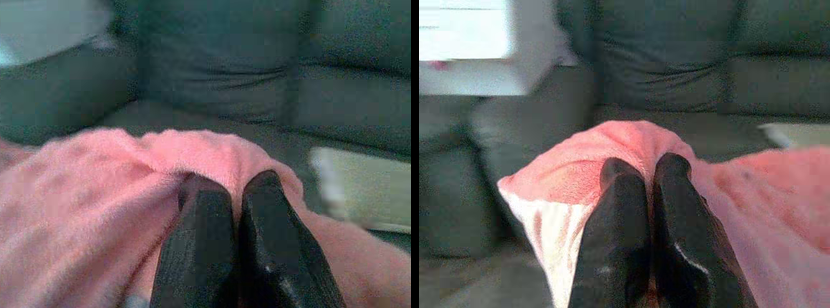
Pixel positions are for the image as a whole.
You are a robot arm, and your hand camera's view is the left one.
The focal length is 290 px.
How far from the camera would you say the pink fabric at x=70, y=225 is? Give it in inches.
3.7
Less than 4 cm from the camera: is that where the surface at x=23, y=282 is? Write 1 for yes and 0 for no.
0
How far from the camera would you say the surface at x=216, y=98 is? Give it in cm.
91.3
